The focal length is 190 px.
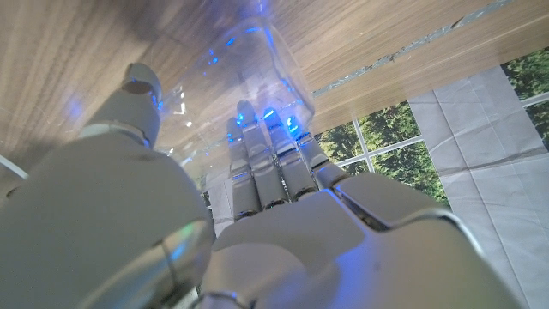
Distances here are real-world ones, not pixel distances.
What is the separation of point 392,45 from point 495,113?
1.103 feet

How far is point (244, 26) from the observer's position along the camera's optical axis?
5.23 inches

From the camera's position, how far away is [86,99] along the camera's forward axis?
167 millimetres

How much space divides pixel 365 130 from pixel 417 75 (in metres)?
0.18

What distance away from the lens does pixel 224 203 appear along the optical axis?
730 mm

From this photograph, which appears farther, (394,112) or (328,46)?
(394,112)

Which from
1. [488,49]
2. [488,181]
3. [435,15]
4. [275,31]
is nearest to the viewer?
[275,31]

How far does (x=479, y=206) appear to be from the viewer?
0.37 meters

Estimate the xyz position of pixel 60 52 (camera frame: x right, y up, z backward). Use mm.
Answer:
(-132, 61, -121)

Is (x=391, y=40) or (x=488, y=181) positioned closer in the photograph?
(x=391, y=40)

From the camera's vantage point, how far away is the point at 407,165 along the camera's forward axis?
0.43 m

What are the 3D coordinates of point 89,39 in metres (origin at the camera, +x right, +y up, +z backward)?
(-0.110, 0.067, -0.117)

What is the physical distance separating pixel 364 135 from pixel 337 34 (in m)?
0.36

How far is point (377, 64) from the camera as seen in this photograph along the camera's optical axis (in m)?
0.24

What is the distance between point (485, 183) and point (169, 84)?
0.55 metres

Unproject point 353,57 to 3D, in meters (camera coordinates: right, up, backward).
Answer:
(0.092, 0.102, -0.211)

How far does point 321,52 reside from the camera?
187mm

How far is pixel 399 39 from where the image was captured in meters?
0.20

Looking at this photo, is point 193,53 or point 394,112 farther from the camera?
point 394,112

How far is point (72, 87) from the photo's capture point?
150 millimetres

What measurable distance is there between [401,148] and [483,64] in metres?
0.18

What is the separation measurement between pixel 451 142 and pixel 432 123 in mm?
50

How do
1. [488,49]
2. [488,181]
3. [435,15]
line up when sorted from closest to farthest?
1. [435,15]
2. [488,49]
3. [488,181]
